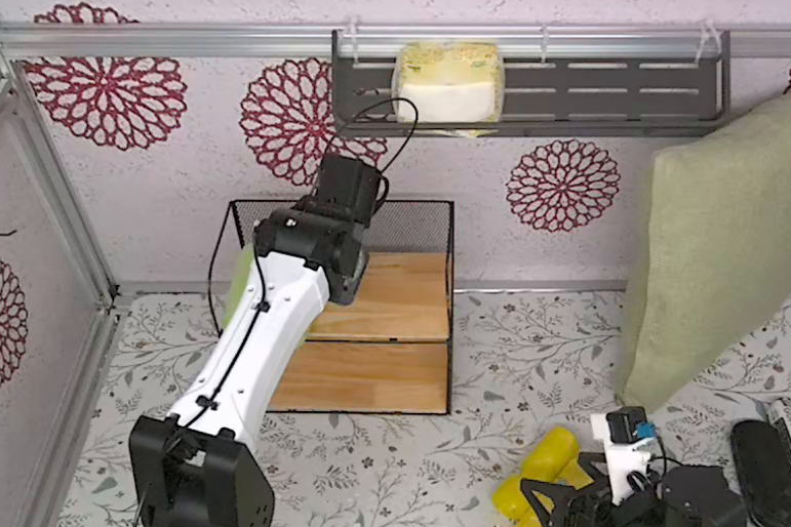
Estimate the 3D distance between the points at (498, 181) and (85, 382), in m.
0.697
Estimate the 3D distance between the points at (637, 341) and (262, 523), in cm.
57.4
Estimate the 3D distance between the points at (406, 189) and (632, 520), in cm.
62.9
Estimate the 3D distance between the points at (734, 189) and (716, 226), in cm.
4.3
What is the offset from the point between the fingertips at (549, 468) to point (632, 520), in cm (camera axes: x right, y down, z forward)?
6.3, 3.5, -10.6
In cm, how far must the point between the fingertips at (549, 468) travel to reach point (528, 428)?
23.0
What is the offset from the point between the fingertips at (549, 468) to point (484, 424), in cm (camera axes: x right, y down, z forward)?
-5.5, -2.7, 23.6
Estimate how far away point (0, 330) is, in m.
0.991
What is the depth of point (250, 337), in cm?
62.2
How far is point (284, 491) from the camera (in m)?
1.003
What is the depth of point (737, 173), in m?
0.844
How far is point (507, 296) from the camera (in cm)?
123.4
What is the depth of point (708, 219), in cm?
85.2
